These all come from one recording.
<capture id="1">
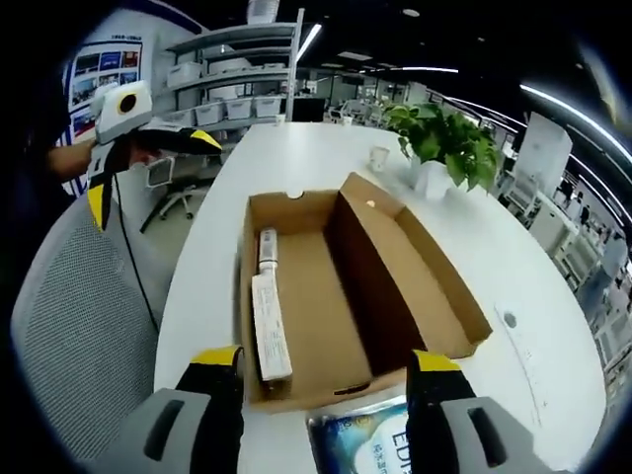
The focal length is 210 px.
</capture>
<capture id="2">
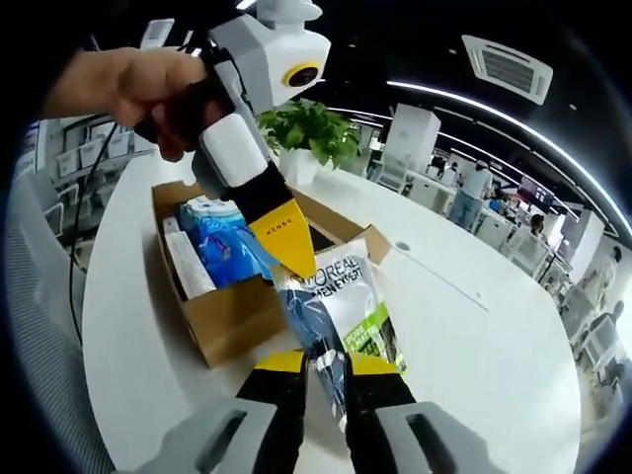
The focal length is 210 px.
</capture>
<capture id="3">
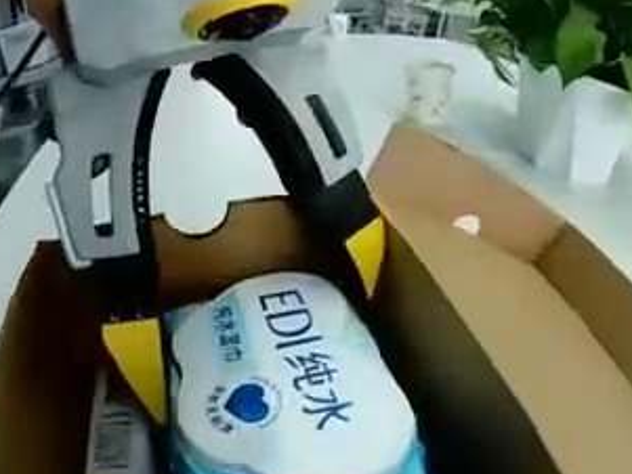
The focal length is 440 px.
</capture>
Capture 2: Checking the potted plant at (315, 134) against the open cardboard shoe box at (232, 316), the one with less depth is the open cardboard shoe box.
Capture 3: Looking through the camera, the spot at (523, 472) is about 9.8 cm away.
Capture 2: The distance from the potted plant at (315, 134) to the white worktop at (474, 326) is 66.0 cm.
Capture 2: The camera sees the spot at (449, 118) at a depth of 394.9 cm.
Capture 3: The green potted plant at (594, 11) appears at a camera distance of 32.6 cm.
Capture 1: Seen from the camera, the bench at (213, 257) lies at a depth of 32.2 cm.
